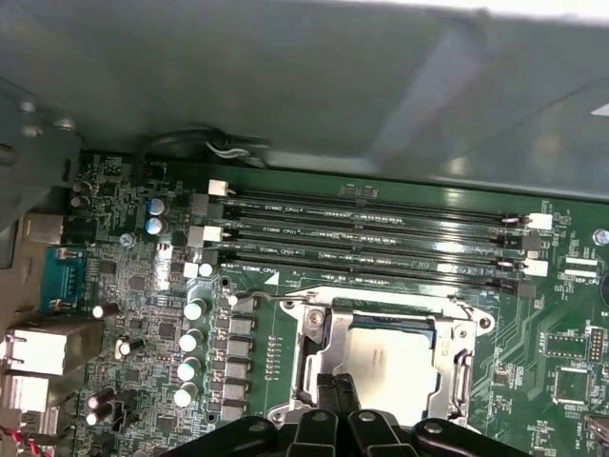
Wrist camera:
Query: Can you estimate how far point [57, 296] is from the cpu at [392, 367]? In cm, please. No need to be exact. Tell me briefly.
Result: It's about 16 cm.
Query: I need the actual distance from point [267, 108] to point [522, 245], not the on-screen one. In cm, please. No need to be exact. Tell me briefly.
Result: Looks like 12 cm.
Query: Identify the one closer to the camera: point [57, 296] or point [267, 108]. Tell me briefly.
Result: Point [267, 108] is the nearer one.
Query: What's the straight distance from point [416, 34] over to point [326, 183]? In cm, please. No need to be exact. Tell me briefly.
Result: It comes to 12 cm.
